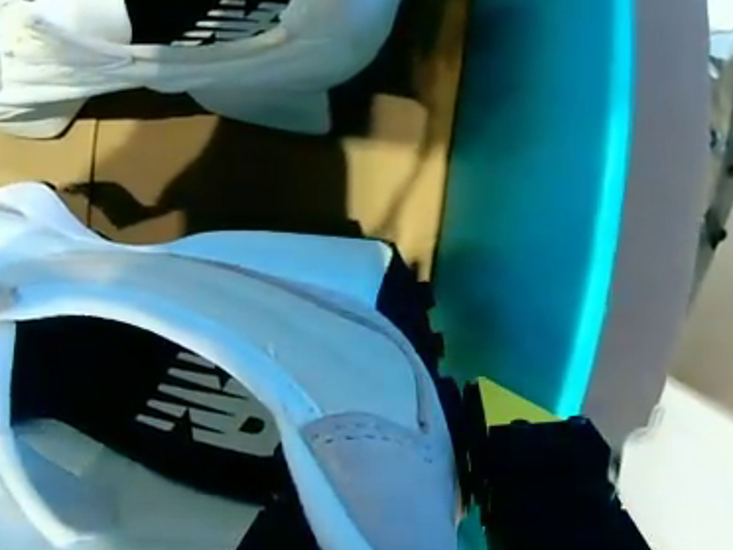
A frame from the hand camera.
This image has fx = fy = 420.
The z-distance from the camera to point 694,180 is 25.9 centimetres.
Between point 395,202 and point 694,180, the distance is 25.7 centimetres.
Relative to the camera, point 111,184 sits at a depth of 20.8 centimetres.
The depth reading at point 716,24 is 80.7 centimetres.
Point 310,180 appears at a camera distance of 22.0 centimetres.
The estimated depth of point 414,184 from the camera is 22.7 centimetres.
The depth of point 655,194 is 25.6 centimetres.
